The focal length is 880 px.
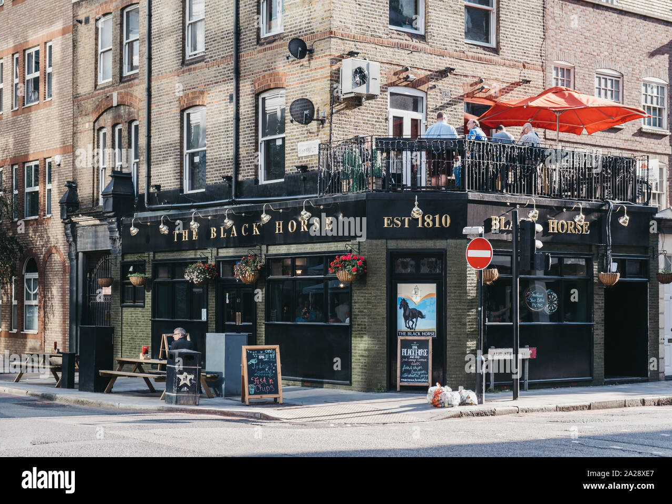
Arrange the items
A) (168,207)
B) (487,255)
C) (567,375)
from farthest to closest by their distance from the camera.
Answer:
(168,207) → (567,375) → (487,255)

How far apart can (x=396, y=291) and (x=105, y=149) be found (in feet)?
37.8

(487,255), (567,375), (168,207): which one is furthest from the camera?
(168,207)

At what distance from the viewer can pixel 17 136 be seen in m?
28.8

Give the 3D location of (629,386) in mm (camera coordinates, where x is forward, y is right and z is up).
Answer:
(19315, 6458, -2956)

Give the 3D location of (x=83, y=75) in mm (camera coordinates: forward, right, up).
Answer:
(26094, -7507, 5242)

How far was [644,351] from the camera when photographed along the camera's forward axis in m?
20.3

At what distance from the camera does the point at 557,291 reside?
18.9 m

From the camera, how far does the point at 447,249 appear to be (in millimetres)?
17448

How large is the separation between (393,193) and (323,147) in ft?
6.80

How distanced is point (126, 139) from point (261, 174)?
5.95 meters

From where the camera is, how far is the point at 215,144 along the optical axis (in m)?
21.6

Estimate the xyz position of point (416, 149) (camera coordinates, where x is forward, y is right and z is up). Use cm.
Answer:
(1773, 163, 207)

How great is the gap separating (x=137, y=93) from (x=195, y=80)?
260 cm

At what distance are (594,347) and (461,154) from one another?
538cm

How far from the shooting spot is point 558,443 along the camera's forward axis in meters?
11.0

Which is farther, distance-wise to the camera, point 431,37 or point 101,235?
point 101,235

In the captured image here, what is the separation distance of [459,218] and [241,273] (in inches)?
209

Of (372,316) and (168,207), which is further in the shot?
(168,207)

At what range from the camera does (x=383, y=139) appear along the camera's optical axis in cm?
1775

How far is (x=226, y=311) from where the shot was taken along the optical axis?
21224 mm

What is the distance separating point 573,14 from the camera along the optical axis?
872 inches

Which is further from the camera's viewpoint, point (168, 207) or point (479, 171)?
point (168, 207)
